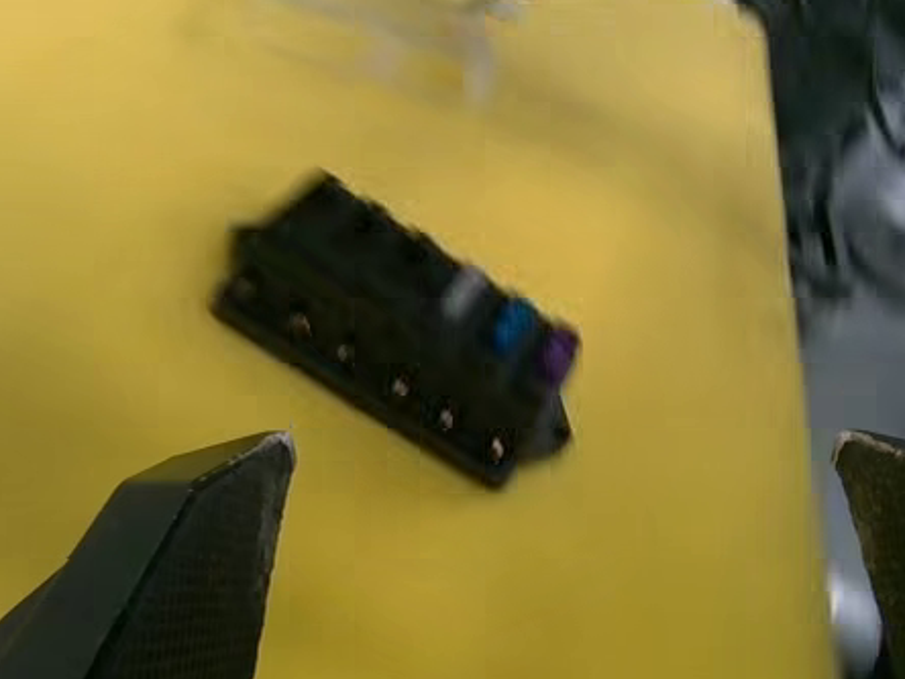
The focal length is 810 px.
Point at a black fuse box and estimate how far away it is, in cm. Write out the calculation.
Pixel: (337, 288)
Opposite edges: (356, 404), (449, 258)
Size in the image = sqrt((449 - 356)^2 + (404 - 258)^2) = 173 px
Real size: about 4.7 cm
Depth = focal length * real size / size in the image = 810 * 4.7 / 173 = 22.0 cm
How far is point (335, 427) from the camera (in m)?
0.22
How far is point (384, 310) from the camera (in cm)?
20.8
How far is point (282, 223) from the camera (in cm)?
21.8
